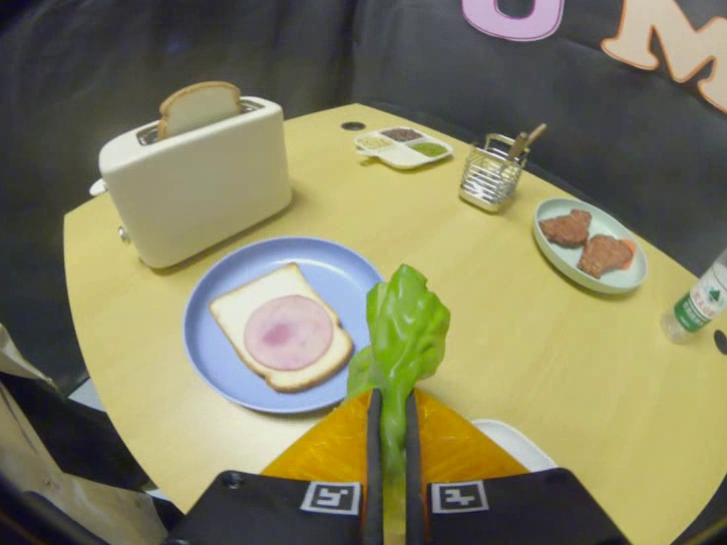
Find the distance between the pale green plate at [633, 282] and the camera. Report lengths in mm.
360
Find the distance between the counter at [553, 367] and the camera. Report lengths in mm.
297
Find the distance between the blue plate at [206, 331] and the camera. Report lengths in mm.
295
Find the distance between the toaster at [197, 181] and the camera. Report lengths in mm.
317
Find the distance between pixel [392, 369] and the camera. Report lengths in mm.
143
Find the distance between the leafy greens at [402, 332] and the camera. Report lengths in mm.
154
